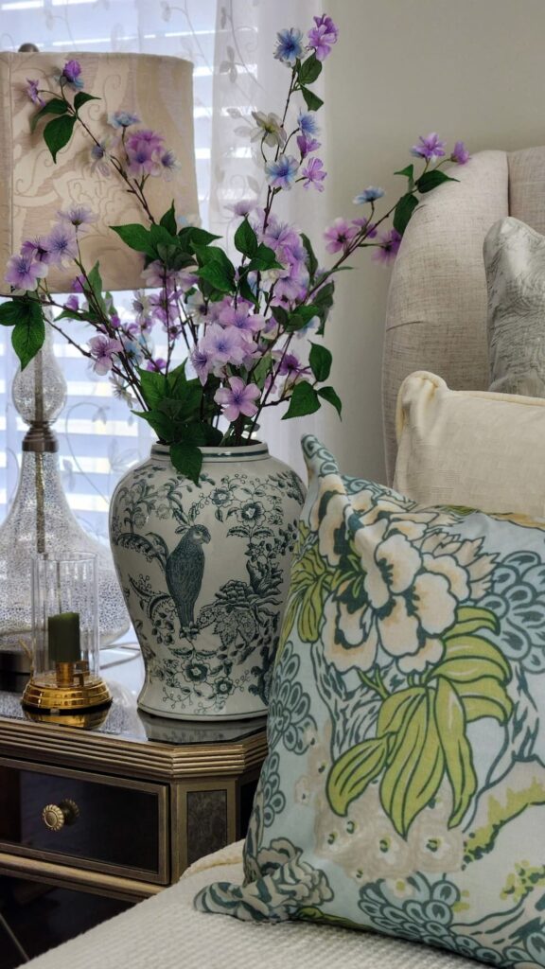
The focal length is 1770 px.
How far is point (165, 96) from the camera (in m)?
2.249
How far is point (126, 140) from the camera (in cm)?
218.9
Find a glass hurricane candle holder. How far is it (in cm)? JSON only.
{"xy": [66, 643], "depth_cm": 207.9}
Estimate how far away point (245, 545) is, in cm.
193.2
